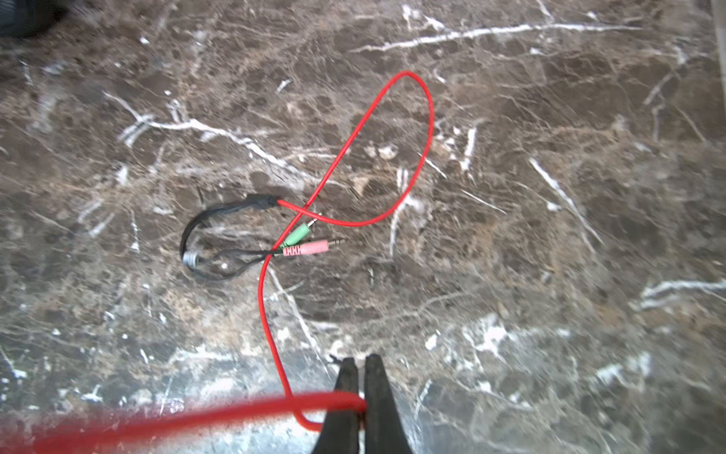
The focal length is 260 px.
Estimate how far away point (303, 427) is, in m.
0.18
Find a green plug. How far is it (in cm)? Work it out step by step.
Pixel: (301, 232)
Edges: (282, 248), (316, 219)
Size in the image = √((316 - 282)² + (248 - 219)²) = 45 px
Real size ≈ 3.4 cm
Depth = focal length · real size / size in the image = 260 · 3.4 / 45 = 19.6 cm
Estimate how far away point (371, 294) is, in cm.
19.9
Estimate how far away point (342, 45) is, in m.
0.24
